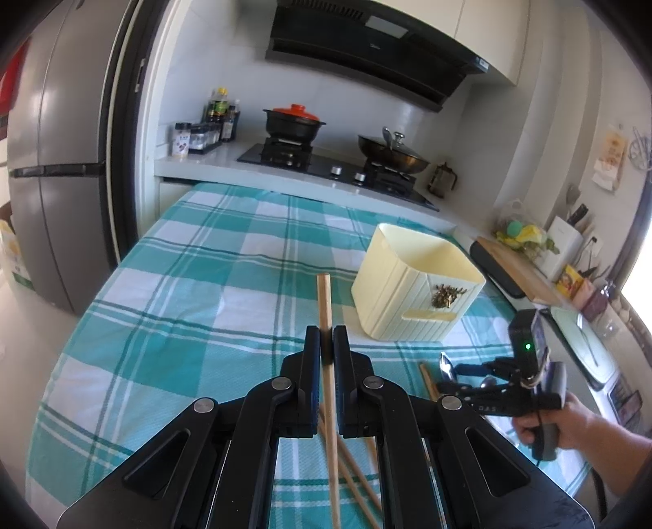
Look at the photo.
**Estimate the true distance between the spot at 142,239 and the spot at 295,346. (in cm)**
It's about 34.2 cm.

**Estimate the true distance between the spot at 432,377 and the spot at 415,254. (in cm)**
It's about 20.3 cm.

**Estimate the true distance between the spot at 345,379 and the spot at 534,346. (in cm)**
It's about 23.1 cm.

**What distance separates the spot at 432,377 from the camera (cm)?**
The spot at 432,377 sits about 30.5 cm away.

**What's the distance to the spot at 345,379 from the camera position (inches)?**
3.1 in, roughly.

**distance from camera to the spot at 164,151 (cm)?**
Somewhere near 60.8 cm.

